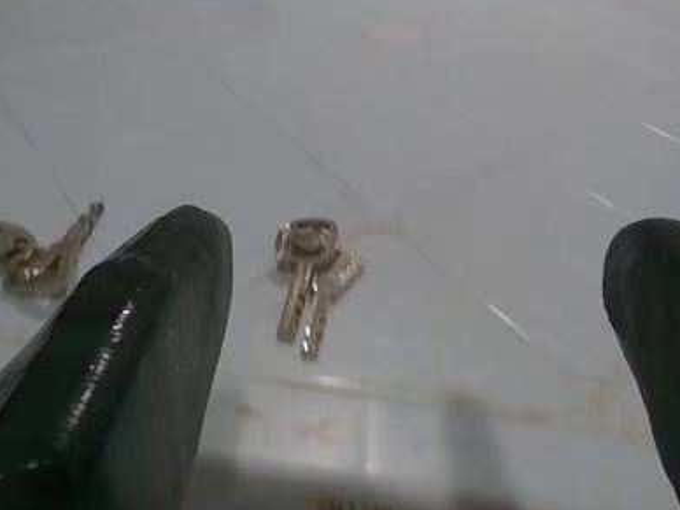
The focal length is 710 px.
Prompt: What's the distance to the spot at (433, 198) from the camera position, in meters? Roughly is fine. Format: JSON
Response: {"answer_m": 0.31}

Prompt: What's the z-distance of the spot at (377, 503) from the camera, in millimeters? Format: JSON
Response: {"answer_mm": 185}

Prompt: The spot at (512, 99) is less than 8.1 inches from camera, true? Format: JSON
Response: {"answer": false}

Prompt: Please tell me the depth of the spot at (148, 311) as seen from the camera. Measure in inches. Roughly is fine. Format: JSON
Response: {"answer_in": 3}

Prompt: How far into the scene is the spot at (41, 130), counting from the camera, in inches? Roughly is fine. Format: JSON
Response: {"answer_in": 13}

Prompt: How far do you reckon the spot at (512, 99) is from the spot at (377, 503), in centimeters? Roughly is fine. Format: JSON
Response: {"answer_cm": 31}

